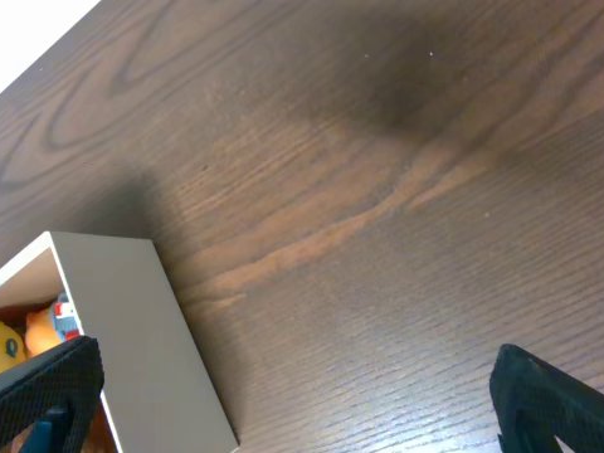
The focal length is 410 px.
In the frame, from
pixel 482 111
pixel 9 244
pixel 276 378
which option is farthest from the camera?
pixel 9 244

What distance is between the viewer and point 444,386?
10.25 inches

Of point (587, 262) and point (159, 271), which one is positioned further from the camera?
point (159, 271)

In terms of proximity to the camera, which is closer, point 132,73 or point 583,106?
point 583,106

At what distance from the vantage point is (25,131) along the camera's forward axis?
0.436 m

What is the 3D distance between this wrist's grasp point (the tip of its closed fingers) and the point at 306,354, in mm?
209

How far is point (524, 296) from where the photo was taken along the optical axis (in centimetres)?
24.9

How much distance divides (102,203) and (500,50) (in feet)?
1.158

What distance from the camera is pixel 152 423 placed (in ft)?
0.819

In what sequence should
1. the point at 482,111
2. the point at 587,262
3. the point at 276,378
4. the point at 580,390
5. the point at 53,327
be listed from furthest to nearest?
the point at 53,327 → the point at 276,378 → the point at 482,111 → the point at 587,262 → the point at 580,390

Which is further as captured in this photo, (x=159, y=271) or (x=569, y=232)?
(x=159, y=271)

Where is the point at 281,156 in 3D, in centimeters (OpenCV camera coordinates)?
(-1.6, -5.4, 31.8)

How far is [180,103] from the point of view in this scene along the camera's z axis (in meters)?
0.360

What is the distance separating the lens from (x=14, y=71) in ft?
1.456

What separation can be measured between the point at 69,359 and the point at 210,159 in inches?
10.68

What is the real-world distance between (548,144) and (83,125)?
40.4 centimetres

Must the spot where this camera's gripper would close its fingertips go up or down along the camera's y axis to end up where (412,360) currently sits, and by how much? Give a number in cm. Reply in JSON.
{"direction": "down", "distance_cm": 5.3}

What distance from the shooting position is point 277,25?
331 mm

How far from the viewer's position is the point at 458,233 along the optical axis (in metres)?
0.266

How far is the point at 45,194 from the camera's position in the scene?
41.5 centimetres

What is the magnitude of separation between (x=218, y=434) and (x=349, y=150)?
22.8 centimetres

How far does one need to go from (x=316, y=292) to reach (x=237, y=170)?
118mm

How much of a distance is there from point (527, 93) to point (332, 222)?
150 millimetres

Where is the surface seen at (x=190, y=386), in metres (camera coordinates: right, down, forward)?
(-0.082, 0.118, 0.297)

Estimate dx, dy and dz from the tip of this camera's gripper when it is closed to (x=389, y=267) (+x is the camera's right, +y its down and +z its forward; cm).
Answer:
(6.2, -0.7, 18.5)

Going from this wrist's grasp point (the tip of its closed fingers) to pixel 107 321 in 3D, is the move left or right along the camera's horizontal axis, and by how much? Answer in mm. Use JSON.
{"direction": "left", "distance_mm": 125}

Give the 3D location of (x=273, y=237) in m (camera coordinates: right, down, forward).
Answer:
(-0.022, 0.008, 0.314)
